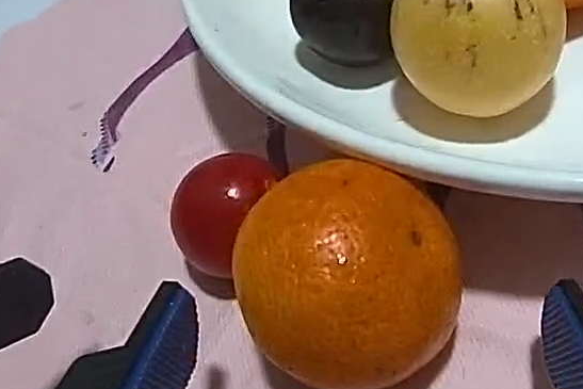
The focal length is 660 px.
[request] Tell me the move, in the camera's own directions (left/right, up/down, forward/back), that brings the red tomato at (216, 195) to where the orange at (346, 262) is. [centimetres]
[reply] 3.1 cm to the right, then 0.8 cm down, then 3.2 cm back.
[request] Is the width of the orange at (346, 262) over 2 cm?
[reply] Yes.
